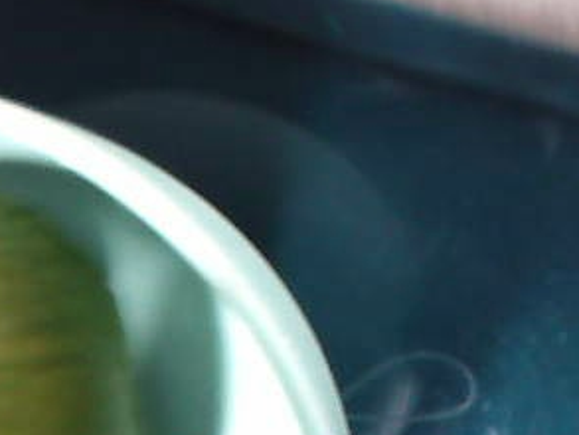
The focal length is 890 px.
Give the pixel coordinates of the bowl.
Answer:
(273, 390)

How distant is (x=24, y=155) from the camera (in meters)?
0.129

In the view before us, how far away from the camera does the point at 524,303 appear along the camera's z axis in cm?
15.0

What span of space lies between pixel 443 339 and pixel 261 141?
0.047 meters

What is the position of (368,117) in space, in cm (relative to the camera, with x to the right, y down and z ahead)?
(1.3, -1.7, 15.2)

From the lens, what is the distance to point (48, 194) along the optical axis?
5.33 inches

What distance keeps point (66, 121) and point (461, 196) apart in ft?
0.232

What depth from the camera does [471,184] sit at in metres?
0.150

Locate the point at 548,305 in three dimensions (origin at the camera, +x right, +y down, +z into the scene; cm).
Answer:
(4.4, 1.5, 15.0)

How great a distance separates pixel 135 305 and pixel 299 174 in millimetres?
36

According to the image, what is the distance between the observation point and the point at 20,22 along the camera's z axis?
16.2cm

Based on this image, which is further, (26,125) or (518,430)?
(518,430)

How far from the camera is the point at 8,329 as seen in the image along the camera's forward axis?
118 mm

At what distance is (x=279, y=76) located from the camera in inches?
6.07

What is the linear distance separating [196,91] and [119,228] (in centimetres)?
3.3

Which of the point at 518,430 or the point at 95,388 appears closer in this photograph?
the point at 95,388

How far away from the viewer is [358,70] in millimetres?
151

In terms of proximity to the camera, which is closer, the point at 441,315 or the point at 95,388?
the point at 95,388
